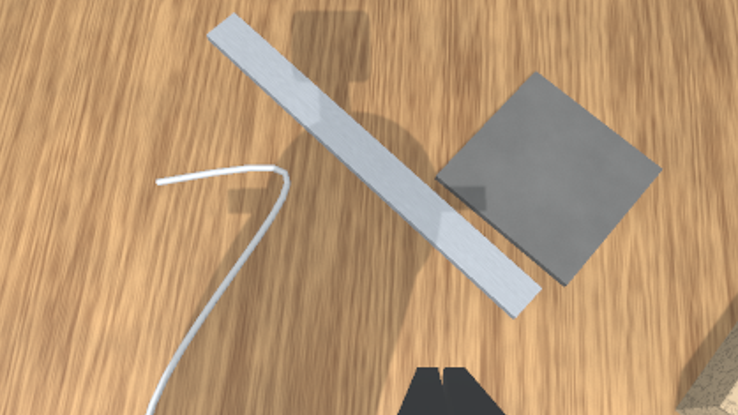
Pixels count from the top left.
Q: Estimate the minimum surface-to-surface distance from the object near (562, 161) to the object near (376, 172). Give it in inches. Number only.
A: 0.4
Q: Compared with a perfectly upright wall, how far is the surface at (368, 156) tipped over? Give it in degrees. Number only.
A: 90
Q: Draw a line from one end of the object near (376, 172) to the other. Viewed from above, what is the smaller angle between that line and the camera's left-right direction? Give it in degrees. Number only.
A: 44
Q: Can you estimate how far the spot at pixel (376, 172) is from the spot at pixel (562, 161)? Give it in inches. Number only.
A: 4.7
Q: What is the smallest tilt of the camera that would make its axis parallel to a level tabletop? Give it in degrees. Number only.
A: 70
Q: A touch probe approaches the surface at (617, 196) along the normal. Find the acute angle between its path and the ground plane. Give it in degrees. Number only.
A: 90
